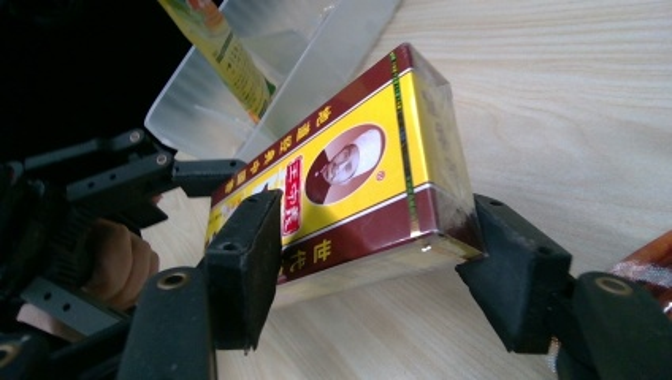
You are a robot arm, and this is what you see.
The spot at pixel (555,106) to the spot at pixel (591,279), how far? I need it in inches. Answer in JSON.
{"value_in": 5}
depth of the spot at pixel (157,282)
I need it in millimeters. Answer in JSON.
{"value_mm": 65}
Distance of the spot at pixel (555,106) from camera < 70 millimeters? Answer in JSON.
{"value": false}
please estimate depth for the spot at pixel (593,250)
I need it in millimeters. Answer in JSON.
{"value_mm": 124}
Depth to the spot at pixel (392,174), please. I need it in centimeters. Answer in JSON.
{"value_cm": 9}
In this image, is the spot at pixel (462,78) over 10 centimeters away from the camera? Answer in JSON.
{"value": true}
